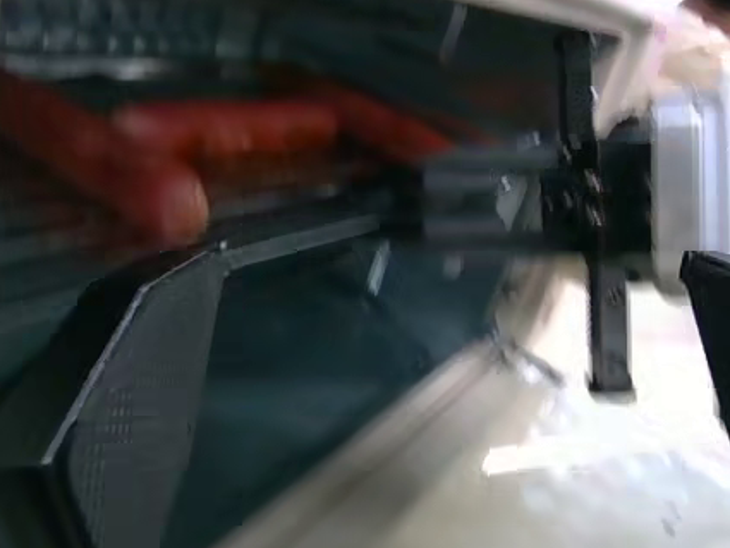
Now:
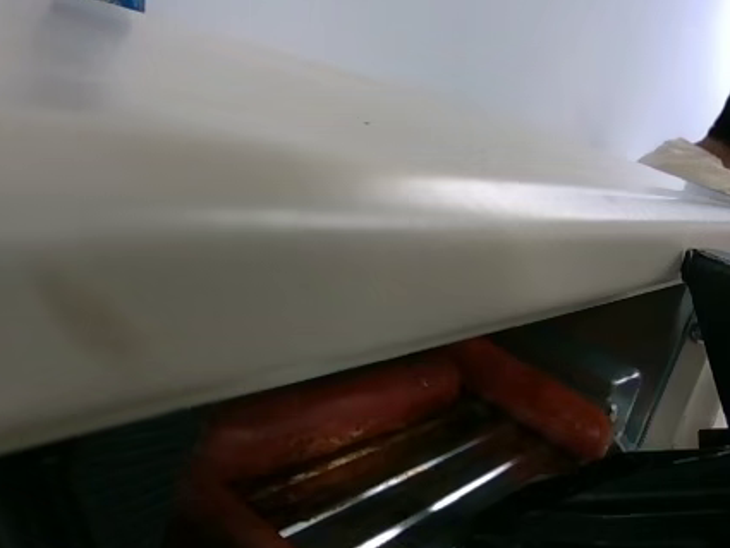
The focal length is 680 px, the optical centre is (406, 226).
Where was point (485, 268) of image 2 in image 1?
out of view
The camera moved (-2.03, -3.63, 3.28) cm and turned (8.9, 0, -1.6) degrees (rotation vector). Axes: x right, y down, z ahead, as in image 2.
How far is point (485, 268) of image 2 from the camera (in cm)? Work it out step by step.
In image 1: out of view, so can't triangulate
Depth by eye ≈ 7.4 cm
